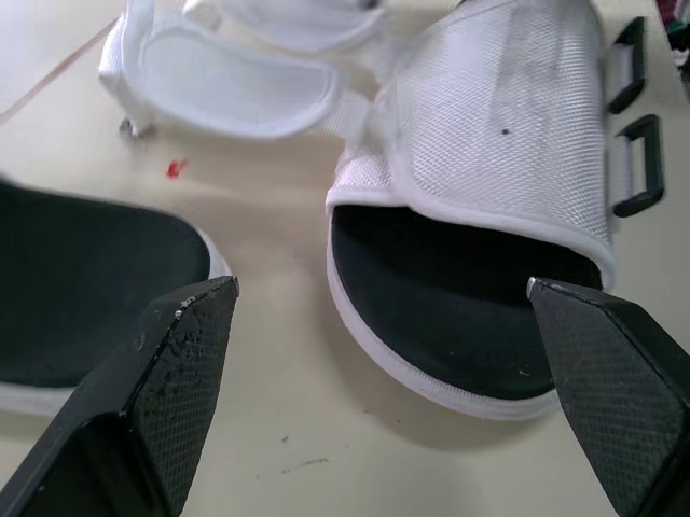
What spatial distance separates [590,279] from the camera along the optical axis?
0.451 feet

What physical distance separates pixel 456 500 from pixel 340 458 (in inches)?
1.46

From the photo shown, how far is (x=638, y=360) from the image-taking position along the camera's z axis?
6.3cm

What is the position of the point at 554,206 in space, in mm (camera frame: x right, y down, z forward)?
(62, -15, 125)

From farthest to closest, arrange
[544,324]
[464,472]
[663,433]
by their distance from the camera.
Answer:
[464,472] > [544,324] > [663,433]

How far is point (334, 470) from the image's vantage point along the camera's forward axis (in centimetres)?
13.1

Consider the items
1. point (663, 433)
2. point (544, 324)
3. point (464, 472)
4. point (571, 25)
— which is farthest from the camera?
point (571, 25)

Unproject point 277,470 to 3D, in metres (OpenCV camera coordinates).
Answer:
(-0.022, 0.067, 0.132)

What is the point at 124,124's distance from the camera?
23.3 cm

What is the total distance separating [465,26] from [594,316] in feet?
0.43

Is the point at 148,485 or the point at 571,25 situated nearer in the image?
the point at 148,485

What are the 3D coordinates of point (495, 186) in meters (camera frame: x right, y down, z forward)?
(0.045, -0.021, 0.127)

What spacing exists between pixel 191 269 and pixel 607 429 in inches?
5.01

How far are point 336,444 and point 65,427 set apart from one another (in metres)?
0.10

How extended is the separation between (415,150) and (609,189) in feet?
0.21

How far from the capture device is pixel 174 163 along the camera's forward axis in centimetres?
21.9

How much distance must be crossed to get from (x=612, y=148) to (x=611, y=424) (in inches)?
4.27

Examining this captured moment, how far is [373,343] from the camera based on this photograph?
5.27 inches

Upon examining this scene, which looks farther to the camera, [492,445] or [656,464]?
[492,445]

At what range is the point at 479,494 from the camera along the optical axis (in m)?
0.12

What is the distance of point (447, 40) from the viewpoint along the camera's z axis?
162 mm

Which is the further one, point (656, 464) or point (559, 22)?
point (559, 22)

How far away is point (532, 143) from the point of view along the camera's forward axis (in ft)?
0.44
